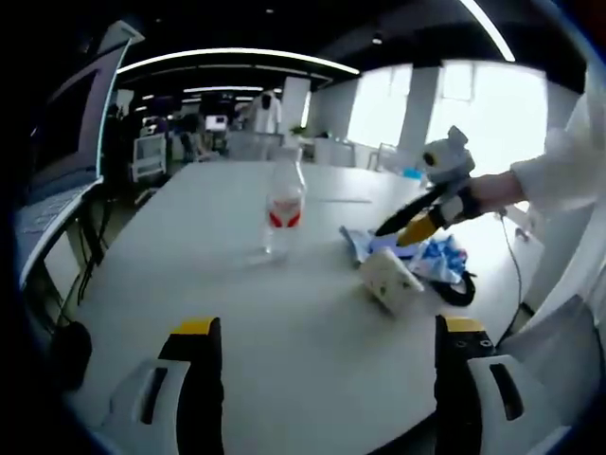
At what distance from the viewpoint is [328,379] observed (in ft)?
0.53

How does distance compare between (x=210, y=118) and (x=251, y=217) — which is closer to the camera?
(x=251, y=217)

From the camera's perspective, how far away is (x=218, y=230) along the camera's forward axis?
36.7 cm

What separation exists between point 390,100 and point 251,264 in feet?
13.20

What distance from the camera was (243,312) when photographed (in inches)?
8.60

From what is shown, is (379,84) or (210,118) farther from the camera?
(379,84)

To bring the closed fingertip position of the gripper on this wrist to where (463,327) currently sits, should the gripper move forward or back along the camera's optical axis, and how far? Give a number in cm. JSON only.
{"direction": "back", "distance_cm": 4.7}

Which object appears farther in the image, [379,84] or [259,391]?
[379,84]

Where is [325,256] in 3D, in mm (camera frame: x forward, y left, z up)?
(354, -6, -42)

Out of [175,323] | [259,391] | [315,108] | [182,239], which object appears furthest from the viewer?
[315,108]

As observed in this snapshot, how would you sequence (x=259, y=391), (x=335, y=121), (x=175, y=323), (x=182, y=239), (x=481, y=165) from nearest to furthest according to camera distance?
(x=259, y=391) < (x=175, y=323) < (x=182, y=239) < (x=481, y=165) < (x=335, y=121)

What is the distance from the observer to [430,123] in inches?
91.80

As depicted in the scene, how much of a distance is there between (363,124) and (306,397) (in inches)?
180.91

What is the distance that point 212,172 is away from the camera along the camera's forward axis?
2.440 feet

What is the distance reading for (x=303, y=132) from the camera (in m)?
3.42

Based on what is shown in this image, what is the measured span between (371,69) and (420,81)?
64.65 inches

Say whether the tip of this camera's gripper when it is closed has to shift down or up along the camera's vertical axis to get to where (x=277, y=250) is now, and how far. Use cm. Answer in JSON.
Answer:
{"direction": "up", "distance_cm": 2.2}

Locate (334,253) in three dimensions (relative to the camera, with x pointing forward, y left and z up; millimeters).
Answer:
(366, -23, -38)

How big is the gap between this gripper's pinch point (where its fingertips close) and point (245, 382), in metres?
0.12

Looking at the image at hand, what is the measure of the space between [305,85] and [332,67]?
1.05 m

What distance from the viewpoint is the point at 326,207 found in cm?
56.3

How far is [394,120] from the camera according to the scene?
10.128 ft

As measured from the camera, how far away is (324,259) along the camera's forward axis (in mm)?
345

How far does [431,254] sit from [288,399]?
1.171ft

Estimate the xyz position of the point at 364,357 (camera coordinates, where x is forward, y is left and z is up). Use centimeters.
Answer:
(18.9, -4.7, -13.9)

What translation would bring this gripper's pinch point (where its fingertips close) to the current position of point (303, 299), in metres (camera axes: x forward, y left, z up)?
(0.134, 0.022, -0.038)

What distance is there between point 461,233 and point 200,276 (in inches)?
29.40
